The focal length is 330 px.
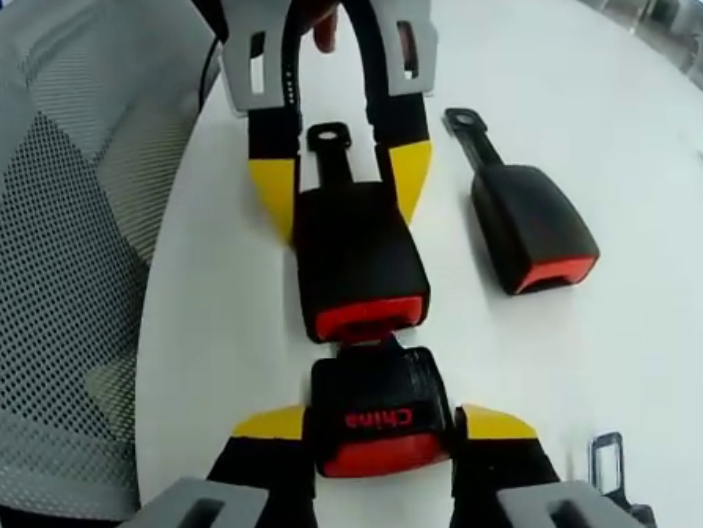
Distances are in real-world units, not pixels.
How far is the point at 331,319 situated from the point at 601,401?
0.145m

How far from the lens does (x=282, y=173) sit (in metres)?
0.143

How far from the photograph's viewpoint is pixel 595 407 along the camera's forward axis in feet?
0.407

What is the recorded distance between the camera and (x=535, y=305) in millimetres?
156

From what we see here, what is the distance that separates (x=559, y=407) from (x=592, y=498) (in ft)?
0.317

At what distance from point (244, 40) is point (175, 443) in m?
0.175

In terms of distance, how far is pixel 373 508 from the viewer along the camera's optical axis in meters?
0.107

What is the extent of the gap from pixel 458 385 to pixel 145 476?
0.151m

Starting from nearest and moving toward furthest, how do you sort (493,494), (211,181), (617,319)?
(493,494)
(617,319)
(211,181)

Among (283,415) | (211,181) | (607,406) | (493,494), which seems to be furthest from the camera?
(211,181)

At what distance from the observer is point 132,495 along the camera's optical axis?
0.340 ft

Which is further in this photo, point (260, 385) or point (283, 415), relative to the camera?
point (260, 385)

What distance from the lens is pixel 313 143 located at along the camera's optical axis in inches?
8.04

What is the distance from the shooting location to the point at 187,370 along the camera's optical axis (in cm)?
13.7

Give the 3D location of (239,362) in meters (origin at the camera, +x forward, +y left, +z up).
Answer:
(0.140, 0.051, -0.044)

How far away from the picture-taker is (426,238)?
17.7cm

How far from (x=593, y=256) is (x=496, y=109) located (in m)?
0.164

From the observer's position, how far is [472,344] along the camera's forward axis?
14.6 cm

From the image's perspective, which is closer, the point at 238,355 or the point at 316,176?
the point at 238,355

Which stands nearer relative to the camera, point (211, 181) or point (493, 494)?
point (493, 494)

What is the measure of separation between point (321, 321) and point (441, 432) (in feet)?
0.202

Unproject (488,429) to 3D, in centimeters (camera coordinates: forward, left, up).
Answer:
(8.6, -4.1, -5.0)

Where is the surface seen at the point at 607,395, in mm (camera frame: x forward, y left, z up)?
(127, -134, -69)
